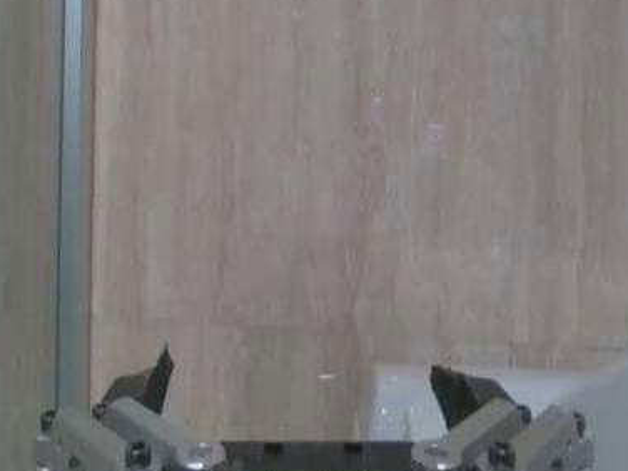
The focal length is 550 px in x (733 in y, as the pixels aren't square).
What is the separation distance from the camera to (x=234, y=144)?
0.710 metres

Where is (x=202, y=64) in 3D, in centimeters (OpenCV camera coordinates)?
(-15.1, -17.1, 70.9)

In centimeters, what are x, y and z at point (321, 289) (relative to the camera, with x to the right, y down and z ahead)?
(0.7, 5.4, 71.2)

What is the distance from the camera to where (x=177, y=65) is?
71.1 centimetres

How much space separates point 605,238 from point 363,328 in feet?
1.057

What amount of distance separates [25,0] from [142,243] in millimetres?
268

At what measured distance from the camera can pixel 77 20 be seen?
2.199 ft

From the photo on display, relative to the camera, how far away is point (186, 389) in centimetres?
71.4

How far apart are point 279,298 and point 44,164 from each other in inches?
12.90

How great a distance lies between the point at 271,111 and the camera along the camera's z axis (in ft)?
2.323

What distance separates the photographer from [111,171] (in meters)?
0.715

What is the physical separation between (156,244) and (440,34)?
429 mm

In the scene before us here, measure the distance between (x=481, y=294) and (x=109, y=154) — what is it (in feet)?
1.688

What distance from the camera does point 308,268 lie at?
0.712 metres

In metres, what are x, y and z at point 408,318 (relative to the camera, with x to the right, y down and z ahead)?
(0.120, 0.082, 0.713)

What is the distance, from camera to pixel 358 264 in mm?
712

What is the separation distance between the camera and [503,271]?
711 millimetres

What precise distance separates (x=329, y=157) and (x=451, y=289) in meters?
0.204
